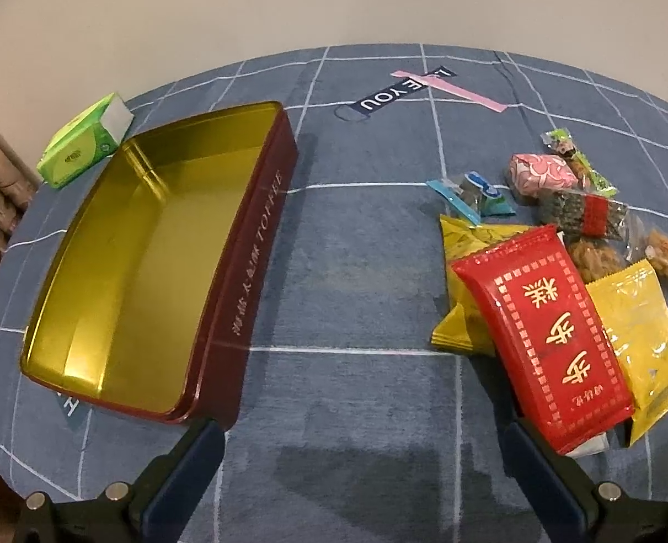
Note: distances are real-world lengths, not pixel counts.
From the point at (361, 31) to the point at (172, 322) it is 17 inches.
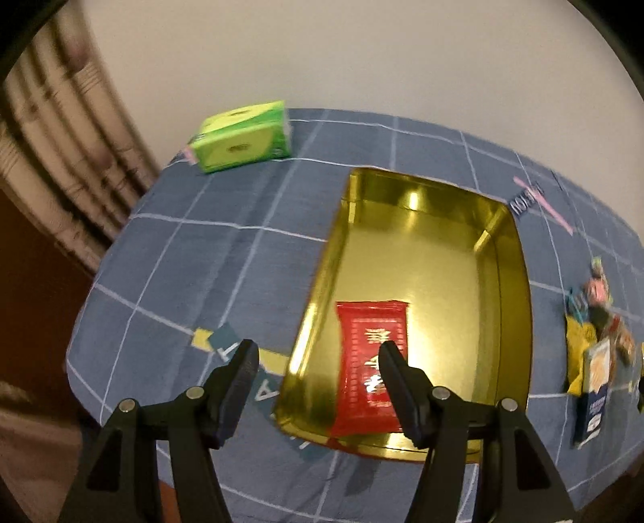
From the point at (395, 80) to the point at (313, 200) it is 11 inches.
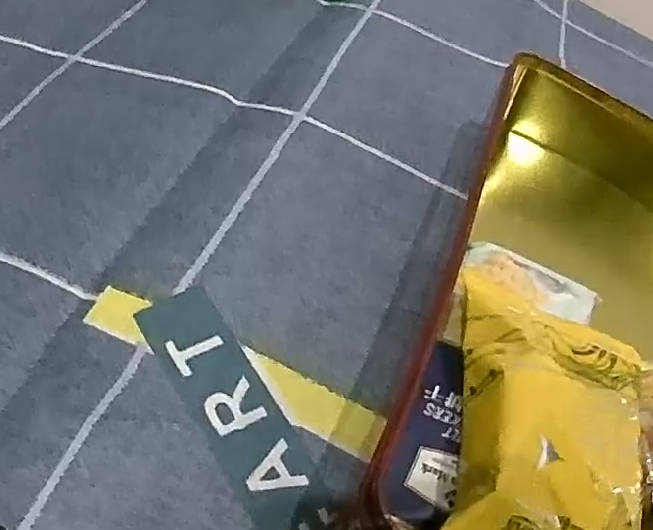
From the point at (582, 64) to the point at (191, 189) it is 12 inches.
